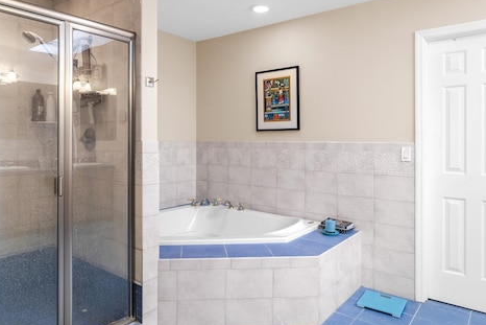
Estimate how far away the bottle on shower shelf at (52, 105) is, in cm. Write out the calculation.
Edges: (51, 92), (51, 122)
Physical size ≈ 16.0 cm
Size in the image = 122 − 92 = 30 px
Focal length ≈ 340 px
Distance = focal length × physical size / size in the image = 340 × 16.0 / 30 = 181.3 cm
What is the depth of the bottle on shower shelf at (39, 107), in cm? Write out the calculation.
Edges: (38, 88), (38, 121)
Physical size ≈ 17.1 cm
Size in the image = 121 − 88 = 33 px
Distance = focal length × physical size / size in the image = 340 × 17.1 / 33 = 176.2 cm
